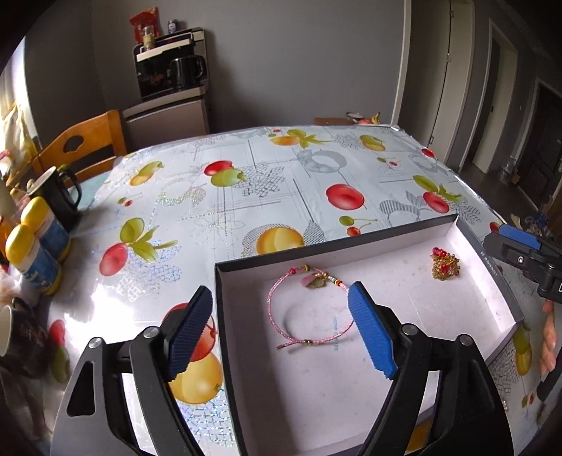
| 3D distance between the spot at column 417, row 80 and the spot at column 307, row 226 (m) | 2.134 |
| nearest pick (the spot at column 391, row 243, the spot at column 251, row 227) | spot at column 391, row 243 |
| depth to the spot at column 441, row 170 (m) | 0.369 |
